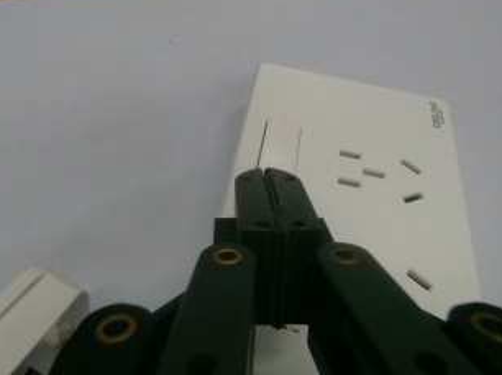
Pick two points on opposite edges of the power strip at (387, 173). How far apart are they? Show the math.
Real size ≈ 9.7 cm
Edges: (255, 82), (468, 229)
Size in pixels = sqrt((468 - 255)^2 + (229 - 82)^2) = 259 px
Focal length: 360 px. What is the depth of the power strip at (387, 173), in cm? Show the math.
Depth = focal length * real size / size in pixels = 360 * 9.7 / 259 = 13.5 cm
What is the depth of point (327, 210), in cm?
12.2
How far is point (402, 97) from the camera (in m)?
0.154
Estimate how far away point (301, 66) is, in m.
0.196
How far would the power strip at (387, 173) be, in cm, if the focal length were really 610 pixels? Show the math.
Depth = focal length * real size / size in pixels = 610 * 9.7 / 259 = 22.8 cm
